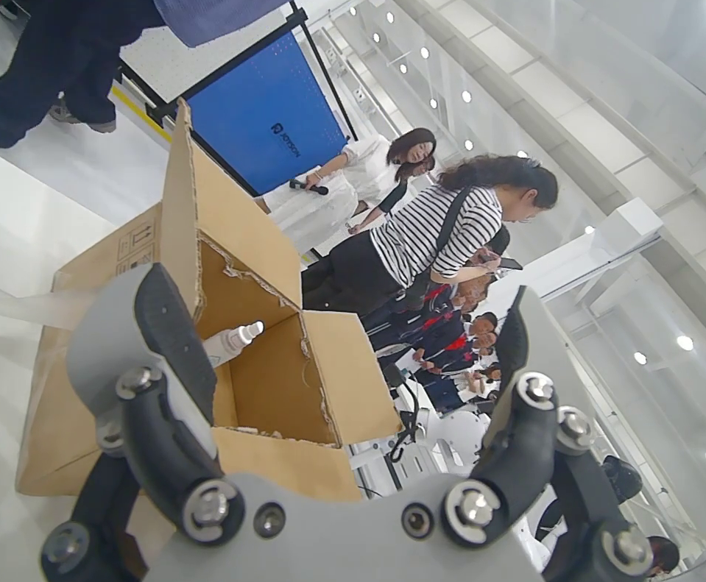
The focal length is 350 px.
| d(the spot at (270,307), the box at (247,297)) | 49 mm |
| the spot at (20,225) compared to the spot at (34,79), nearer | The spot at (20,225) |
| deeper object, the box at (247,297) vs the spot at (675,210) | The spot at (675,210) |
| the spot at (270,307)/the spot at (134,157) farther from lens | The spot at (134,157) |
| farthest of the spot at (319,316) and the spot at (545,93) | The spot at (545,93) |
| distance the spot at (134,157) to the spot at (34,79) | 933 mm |
